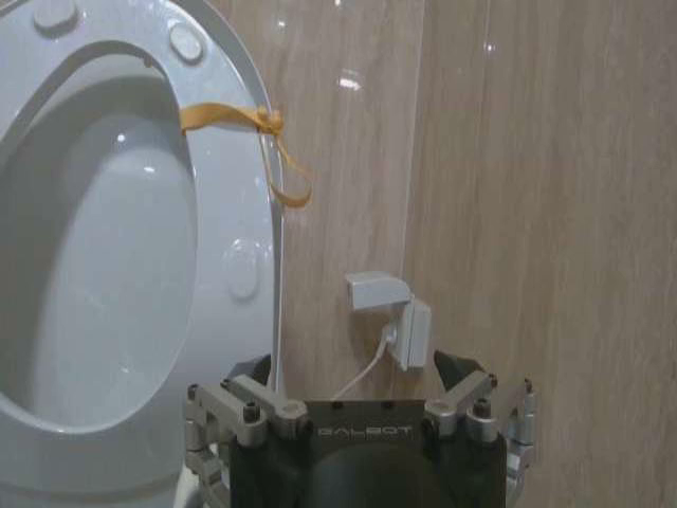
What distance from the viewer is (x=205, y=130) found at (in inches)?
14.18

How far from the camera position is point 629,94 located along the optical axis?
1.113 feet

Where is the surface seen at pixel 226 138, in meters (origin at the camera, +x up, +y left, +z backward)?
(0.097, 0.123, -0.364)

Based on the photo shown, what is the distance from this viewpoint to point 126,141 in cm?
41.5

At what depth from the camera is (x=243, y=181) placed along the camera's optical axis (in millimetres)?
363

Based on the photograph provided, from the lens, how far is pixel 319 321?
0.708 metres

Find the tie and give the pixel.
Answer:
(243, 116)

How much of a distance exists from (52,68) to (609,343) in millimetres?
605

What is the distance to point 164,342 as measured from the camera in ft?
1.329

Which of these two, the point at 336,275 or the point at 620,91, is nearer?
the point at 620,91

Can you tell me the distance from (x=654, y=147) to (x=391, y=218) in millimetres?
473

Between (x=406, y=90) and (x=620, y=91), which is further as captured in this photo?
(x=406, y=90)

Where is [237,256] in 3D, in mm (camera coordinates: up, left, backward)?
(2, 107, -350)

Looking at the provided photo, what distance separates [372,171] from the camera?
74.6 centimetres

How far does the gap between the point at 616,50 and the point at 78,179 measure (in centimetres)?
61.0

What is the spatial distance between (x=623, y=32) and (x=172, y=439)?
0.563m

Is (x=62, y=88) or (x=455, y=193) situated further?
(x=455, y=193)

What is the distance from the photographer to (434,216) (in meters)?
0.724
